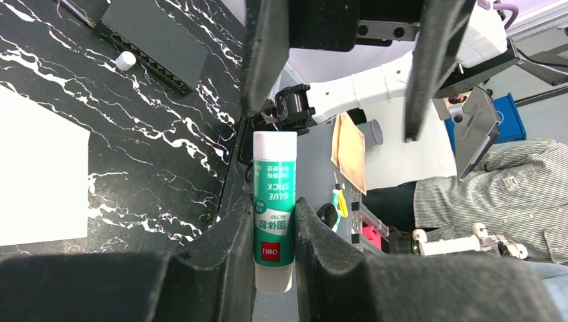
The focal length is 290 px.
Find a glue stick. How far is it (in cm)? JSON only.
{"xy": [272, 143], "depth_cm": 12.3}
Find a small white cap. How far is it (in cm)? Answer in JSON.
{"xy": [124, 62], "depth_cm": 40.2}
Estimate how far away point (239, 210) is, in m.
0.114
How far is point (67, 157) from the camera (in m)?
0.332
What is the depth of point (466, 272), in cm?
3.2
